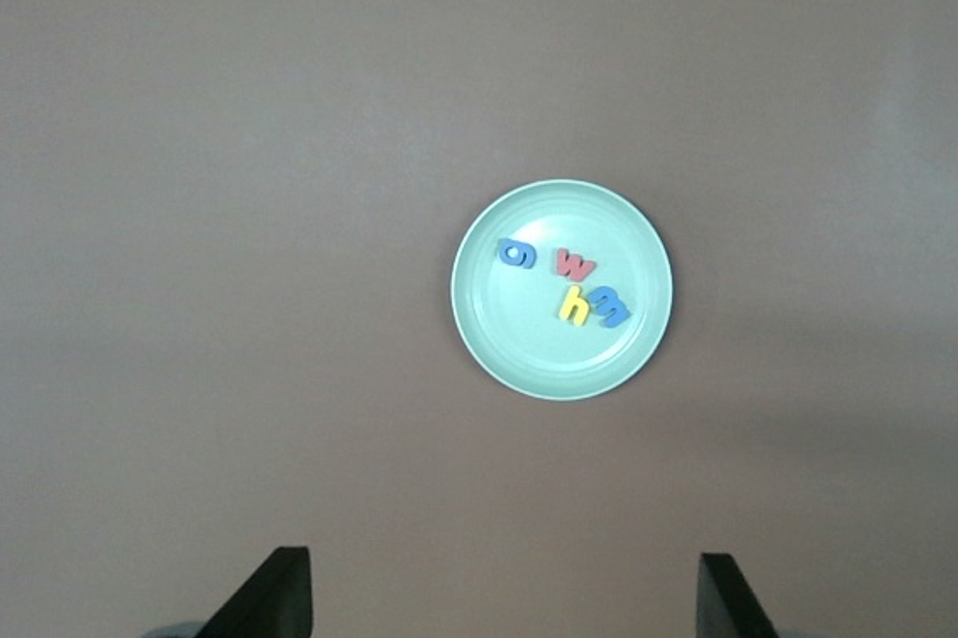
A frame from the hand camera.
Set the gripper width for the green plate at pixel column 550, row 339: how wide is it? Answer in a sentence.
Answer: The span of the green plate at pixel column 550, row 339 from edge to edge is 19.9 cm.
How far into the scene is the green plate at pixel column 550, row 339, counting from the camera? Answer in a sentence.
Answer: Relative to the camera, the green plate at pixel column 550, row 339 sits at a depth of 61.9 cm.
